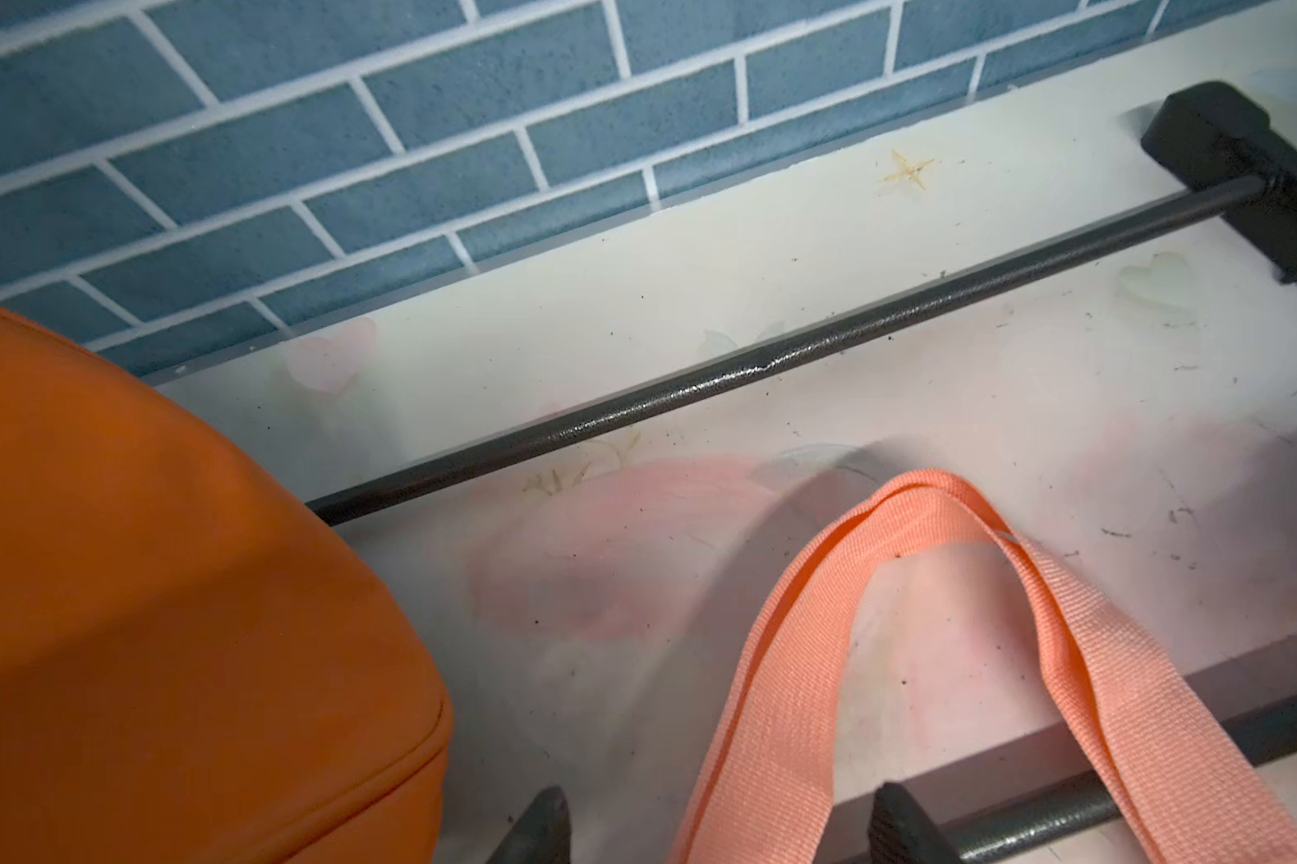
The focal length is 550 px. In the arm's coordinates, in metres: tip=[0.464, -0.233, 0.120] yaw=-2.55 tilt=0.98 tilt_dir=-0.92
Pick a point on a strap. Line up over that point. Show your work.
Strap: pixel (1239, 863)
Going straight down, the gripper lands at: (745, 797)
Offset right in the image ≈ 0.121 m
Offset up in the image ≈ -0.015 m
Image right, in the arm's axes = (cos(yaw), sin(yaw)) = (cos(-2.55), sin(-2.55)) = (-0.830, -0.558)
Image up, in the arm's axes = (-sin(yaw), cos(yaw)) = (0.558, -0.830)
Move = offset right × image right + offset up × image up = 0.121 × (-0.830, -0.558) + (-0.015) × (0.558, -0.830) = (-0.109, -0.055) m
Goal = tip + move = (0.464, -0.233) + (-0.109, -0.055) = (0.355, -0.288) m
Length of the move = √((-0.109)² + (-0.055)²) = 0.122 m
Lined up before the move (within 0.02 m)? 0.122 ≥ 0.02, so no
